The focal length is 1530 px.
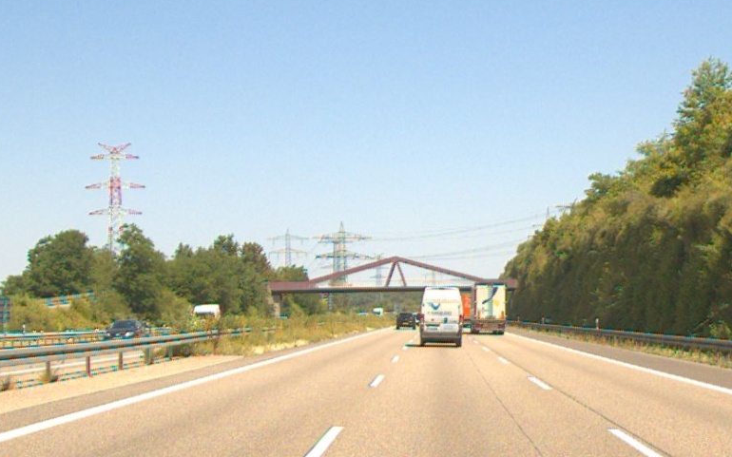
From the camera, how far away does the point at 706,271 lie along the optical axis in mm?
69978

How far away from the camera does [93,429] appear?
65.0 feet

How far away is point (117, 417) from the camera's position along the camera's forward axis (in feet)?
73.5

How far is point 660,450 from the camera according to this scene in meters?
17.4

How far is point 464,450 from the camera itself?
1748 cm

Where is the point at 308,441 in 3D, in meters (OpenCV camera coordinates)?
(-0.70, 2.49, 18.86)

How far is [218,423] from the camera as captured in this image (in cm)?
2142

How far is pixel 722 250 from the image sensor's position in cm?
6773

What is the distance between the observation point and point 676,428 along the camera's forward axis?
21.3m

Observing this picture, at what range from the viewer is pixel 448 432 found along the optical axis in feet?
65.7
